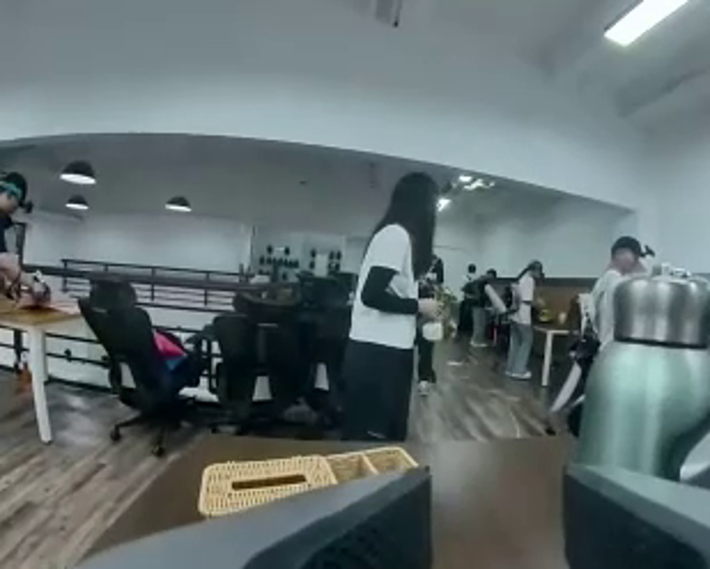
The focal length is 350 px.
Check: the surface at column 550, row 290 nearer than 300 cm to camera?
no

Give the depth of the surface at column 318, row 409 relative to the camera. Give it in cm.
226.3 cm

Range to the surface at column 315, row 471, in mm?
515 mm

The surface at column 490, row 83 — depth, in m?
2.996 m

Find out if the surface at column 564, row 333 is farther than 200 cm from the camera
yes

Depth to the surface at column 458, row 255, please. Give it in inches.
221.2 in

